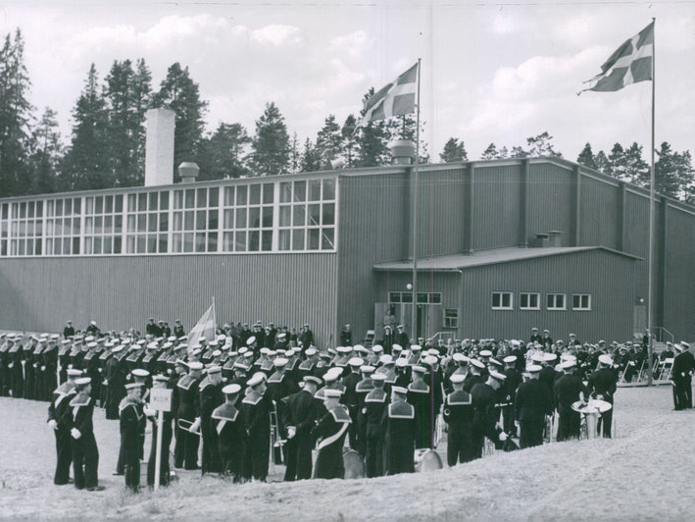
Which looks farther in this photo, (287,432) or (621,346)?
(621,346)

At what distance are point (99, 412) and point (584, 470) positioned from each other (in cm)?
1287

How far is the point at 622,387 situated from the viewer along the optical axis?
1002 inches

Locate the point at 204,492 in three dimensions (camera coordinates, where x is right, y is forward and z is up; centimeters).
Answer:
(-204, 1100, -329)

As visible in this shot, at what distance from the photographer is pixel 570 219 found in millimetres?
38738

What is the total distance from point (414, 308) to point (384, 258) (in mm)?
6273

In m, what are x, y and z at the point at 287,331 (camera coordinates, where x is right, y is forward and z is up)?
(-2.31, 29.77, -2.70)

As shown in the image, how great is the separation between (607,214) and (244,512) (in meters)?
34.5

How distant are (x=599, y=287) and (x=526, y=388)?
68.9ft

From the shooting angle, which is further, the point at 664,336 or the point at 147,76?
the point at 147,76

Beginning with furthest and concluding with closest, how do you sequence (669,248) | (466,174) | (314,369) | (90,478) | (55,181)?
(55,181) > (669,248) > (466,174) > (314,369) > (90,478)

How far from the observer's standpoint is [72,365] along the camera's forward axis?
19.5m

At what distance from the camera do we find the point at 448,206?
3415cm

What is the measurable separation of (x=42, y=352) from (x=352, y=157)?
54.1 metres

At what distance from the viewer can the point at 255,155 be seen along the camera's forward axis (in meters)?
78.2

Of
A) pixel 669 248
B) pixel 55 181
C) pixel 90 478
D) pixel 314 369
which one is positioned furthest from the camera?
pixel 55 181

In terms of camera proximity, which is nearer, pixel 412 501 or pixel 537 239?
pixel 412 501

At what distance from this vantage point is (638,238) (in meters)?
41.7

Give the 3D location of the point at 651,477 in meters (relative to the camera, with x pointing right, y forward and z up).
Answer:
(4.23, 10.69, -3.01)

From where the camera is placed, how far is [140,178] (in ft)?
233

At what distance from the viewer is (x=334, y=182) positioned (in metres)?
30.2

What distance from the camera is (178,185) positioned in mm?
35169

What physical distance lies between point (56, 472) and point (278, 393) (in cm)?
396
